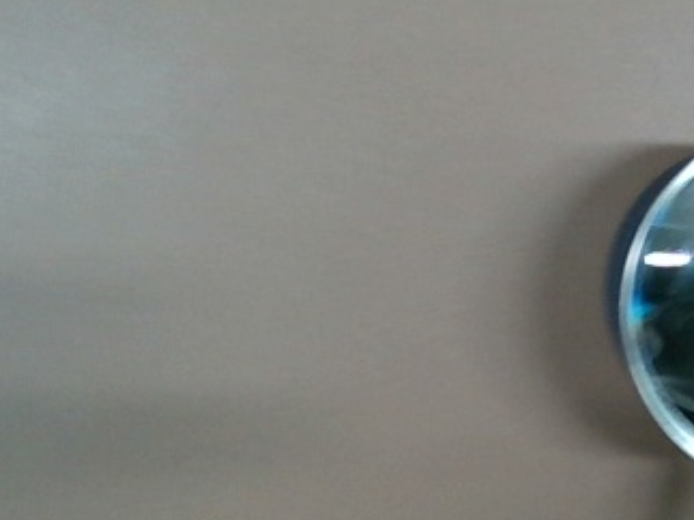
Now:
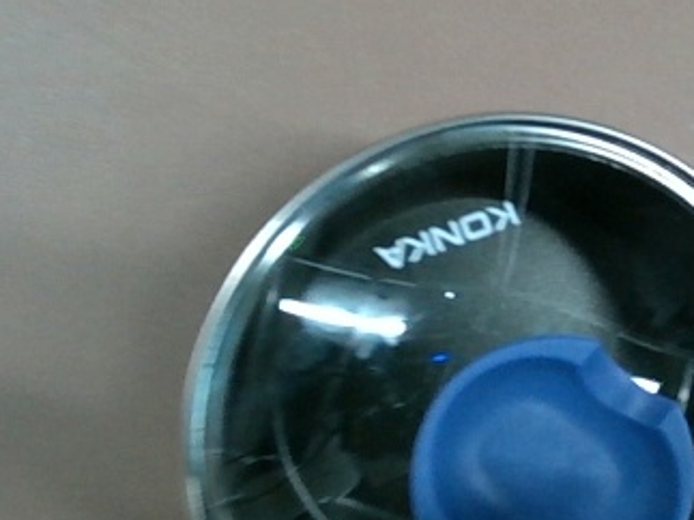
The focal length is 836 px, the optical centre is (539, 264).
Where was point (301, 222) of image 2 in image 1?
[661, 212]
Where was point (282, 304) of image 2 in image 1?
[654, 259]
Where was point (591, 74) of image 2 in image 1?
out of view
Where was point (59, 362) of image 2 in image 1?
[489, 322]
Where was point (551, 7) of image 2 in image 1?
out of view
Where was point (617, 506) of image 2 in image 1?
out of view
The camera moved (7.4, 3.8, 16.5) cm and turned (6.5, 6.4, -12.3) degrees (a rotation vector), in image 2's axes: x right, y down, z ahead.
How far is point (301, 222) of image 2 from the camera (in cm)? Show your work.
In image 1: (661, 212)
Lens distortion: small
With the camera's turn undone = (661, 212) rotated by (-6.5, -6.4, 12.3) degrees = (566, 323)
Shift in x = 566 − 301 = 265 px
Pixels from centre = 566 − 539 = 27 px
Depth = (focal length × move right − pixels from centre × move ahead) ÷ shift = (836 × 7.4 − 27 × 16.5) ÷ 265 = (6186.4 − 445.5) ÷ 265 = 5740.9 ÷ 265 = 21.7 cm
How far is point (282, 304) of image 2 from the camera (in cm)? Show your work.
In image 1: (654, 259)
Lens distortion: small
With the camera's turn undone = (654, 259) rotated by (-6.5, -6.4, 12.3) degrees = (549, 368)
Shift in x = 549 − 282 = 267 px
Pixels from centre = 549 − 539 = 10 px
Depth = (focal length × move right − pixels from centre × move ahead) ÷ shift = (836 × 7.4 − 10 × 16.5) ÷ 267 = (6186.4 − 165) ÷ 267 = 6021.4 ÷ 267 = 22.6 cm
